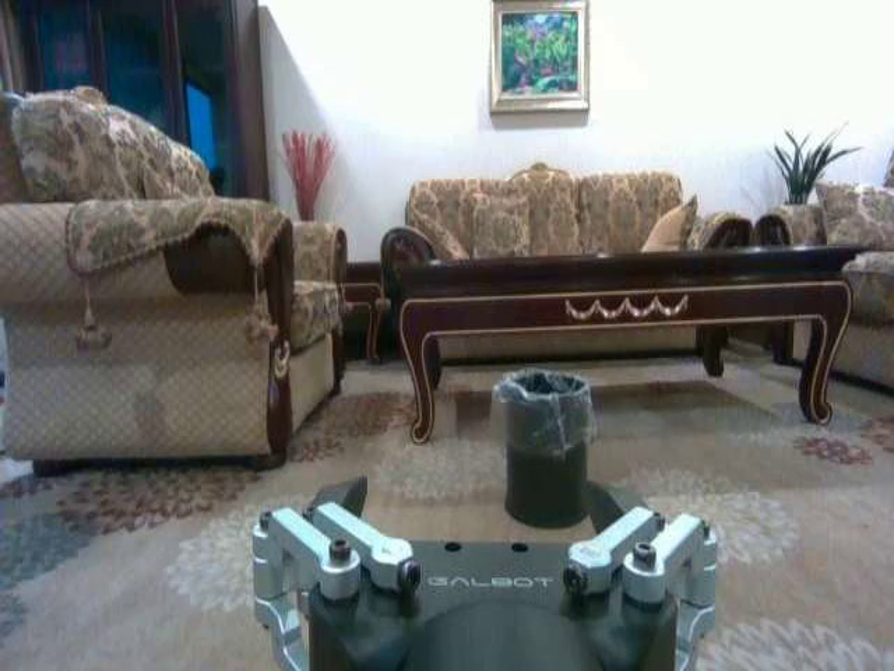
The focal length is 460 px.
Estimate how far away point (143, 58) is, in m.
3.134
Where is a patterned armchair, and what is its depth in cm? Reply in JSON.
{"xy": [172, 311], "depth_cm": 145.2}
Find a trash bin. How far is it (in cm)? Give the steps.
Position in the image: (541, 406)
Opposite edges: (506, 453), (588, 442)
Apparent size = √((588 − 506)² + (453 − 442)²) = 83 px
True size ≈ 20.5 cm
Distance from the camera = focal length × true size / apparent size = 460 × 20.5 / 83 = 113.6 cm
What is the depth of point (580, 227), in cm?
334.3
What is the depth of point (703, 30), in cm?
342.5
